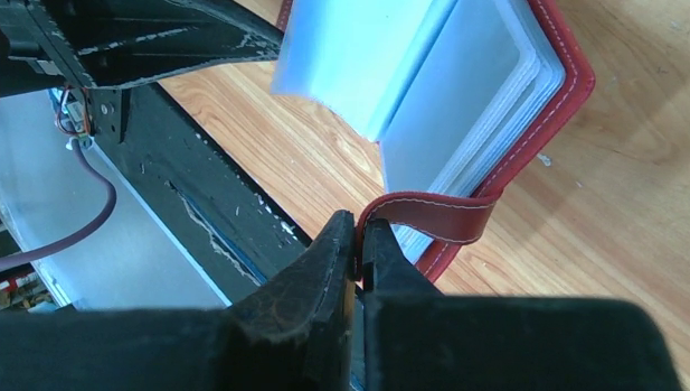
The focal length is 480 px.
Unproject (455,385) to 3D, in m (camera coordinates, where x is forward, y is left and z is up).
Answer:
(0.031, -0.007, -0.012)

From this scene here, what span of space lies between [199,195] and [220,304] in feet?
0.327

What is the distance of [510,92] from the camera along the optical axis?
13.0 cm

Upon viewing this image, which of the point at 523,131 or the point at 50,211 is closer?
the point at 523,131

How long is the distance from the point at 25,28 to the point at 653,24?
0.211 m

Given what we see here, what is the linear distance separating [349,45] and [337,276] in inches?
5.12

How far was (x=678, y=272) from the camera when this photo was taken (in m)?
0.162

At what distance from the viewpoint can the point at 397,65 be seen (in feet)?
0.635

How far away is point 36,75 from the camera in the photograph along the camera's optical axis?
40.2 centimetres

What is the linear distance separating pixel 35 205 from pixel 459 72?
0.728m

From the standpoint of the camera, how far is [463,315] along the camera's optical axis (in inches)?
1.34

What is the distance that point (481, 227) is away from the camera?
0.149 metres

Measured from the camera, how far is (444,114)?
6.48 inches

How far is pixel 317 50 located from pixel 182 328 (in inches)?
7.17

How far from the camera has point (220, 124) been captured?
0.321 meters

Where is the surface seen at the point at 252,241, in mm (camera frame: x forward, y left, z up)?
(348, 65, -32)

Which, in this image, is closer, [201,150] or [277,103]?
[277,103]

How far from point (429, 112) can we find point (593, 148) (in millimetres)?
60

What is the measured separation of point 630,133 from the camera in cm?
15.5

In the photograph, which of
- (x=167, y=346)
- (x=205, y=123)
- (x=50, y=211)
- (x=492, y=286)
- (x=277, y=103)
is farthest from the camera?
(x=50, y=211)

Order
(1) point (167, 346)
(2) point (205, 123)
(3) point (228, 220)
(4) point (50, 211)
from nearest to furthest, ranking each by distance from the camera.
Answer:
(1) point (167, 346) < (2) point (205, 123) < (3) point (228, 220) < (4) point (50, 211)

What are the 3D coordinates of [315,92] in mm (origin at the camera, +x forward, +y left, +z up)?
(218, 13, 47)

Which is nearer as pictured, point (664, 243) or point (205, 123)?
point (664, 243)
